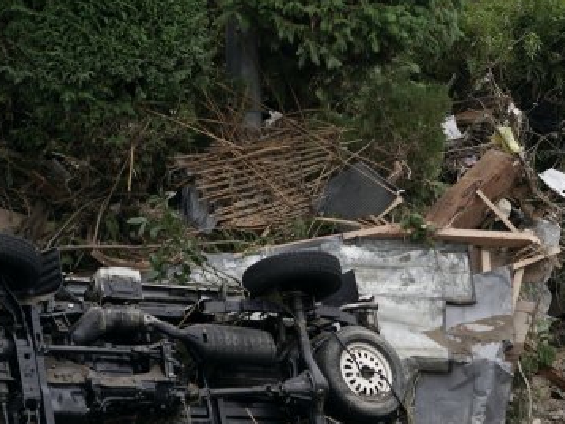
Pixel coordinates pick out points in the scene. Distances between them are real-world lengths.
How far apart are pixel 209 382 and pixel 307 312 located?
2.37 feet

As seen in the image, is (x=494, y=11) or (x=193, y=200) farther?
(x=494, y=11)

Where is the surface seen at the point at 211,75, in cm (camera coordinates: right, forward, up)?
(-47, 1163, 90)

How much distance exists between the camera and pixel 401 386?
9.66 metres

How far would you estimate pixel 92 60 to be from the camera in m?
10.7

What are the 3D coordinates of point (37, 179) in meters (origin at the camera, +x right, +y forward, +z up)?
(-1.54, 11.15, 0.20)

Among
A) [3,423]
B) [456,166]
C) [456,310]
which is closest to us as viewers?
[3,423]

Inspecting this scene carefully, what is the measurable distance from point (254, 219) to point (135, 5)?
1525mm

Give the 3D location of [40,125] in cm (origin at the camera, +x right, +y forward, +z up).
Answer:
(-148, 1090, 53)

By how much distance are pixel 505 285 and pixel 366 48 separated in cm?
201

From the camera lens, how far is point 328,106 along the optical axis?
1173 centimetres

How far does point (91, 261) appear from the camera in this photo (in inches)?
435

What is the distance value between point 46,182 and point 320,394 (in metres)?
2.82

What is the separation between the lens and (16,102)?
1089 cm

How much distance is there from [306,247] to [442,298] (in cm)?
89

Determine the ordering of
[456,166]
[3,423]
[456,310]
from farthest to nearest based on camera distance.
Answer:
[456,166] > [456,310] > [3,423]

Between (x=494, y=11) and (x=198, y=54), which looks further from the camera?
(x=494, y=11)

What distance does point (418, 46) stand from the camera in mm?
12008

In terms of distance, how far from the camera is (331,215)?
11118 mm

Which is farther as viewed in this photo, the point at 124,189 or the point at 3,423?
the point at 124,189

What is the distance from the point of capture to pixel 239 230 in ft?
36.2

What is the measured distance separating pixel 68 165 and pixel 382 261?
2070 mm

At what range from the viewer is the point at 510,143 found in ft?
39.4
